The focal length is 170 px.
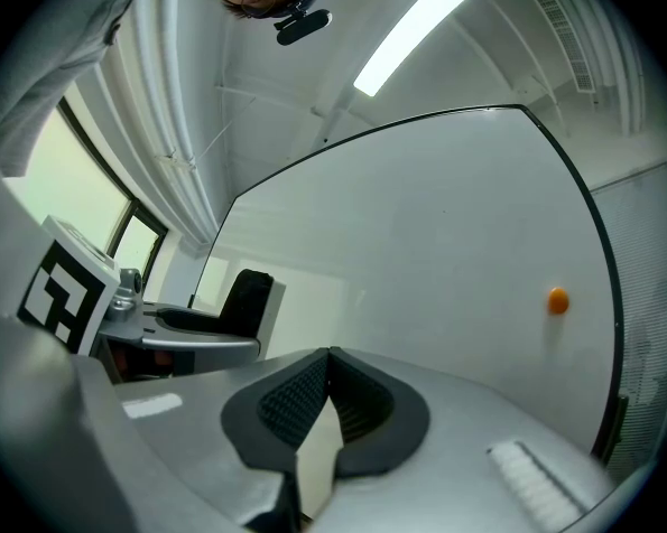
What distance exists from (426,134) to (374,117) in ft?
6.59

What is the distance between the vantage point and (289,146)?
2079 millimetres

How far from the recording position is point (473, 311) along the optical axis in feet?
0.55

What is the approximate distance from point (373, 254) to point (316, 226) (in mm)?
159

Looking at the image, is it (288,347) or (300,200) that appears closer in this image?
(288,347)

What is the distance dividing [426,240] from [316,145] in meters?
2.45

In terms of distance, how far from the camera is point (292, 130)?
183.6cm

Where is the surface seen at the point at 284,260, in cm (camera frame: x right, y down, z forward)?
(-11.5, -1.4, 38.7)

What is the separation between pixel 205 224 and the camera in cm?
211.3

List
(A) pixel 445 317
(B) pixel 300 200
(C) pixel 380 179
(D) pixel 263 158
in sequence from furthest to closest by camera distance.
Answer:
1. (D) pixel 263 158
2. (B) pixel 300 200
3. (C) pixel 380 179
4. (A) pixel 445 317

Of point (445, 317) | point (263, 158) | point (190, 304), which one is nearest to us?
point (445, 317)

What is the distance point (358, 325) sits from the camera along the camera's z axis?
23.9cm

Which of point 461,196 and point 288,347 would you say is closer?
point 461,196

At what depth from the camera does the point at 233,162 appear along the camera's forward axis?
2.40 m

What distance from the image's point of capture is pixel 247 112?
156.5 cm

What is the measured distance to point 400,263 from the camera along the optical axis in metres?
0.24

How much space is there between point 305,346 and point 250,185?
353.4 centimetres

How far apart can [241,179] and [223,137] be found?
3.133 feet

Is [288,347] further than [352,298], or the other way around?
[288,347]

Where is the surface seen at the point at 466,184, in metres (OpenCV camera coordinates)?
(0.219, -0.134, 0.220)

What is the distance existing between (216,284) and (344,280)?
537 mm

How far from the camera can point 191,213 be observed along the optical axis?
1815 millimetres

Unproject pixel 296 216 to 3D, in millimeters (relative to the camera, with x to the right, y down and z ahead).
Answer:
(-97, -131, 427)
